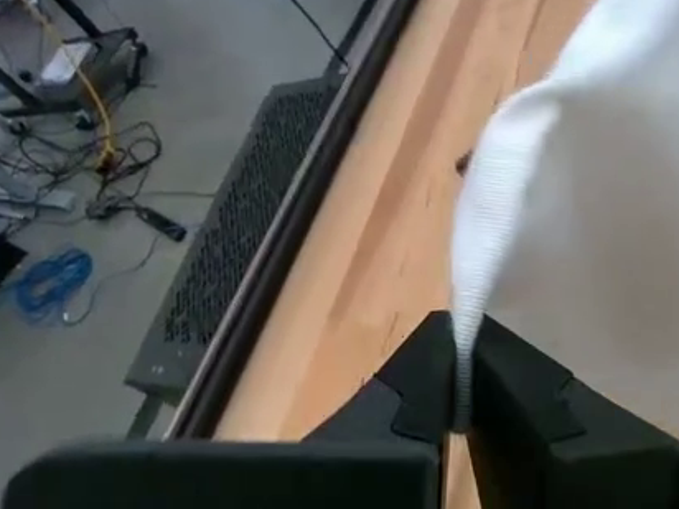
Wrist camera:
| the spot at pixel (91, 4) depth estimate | 361.5 cm |
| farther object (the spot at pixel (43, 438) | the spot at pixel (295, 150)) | The spot at pixel (43, 438) |
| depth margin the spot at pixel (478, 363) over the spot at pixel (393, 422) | 2.1 cm |
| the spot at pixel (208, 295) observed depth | 80.3 cm |
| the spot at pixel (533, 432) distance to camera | 5.9 cm |
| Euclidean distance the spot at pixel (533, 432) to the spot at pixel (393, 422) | 1.6 cm |
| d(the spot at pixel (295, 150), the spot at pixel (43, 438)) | 130.5 cm |
